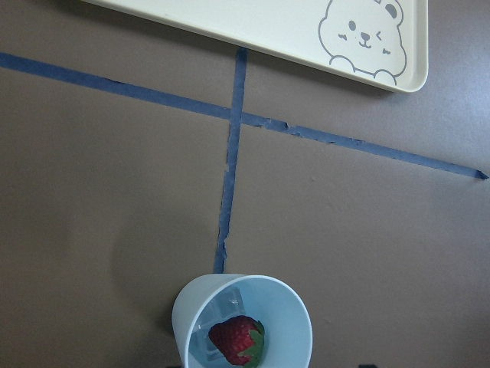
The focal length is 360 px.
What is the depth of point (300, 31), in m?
0.327
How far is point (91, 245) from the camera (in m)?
0.242
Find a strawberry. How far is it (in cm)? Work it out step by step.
Pixel: (237, 337)
Opposite edges: (209, 332), (263, 346)
Size in pixels = sqrt((263 - 209)^2 + (346 - 332)^2) = 56 px
Actual size ≈ 4.1 cm
Distance = focal length * actual size / size in pixels = 360 * 4.1 / 56 = 26.4 cm
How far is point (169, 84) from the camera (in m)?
0.275
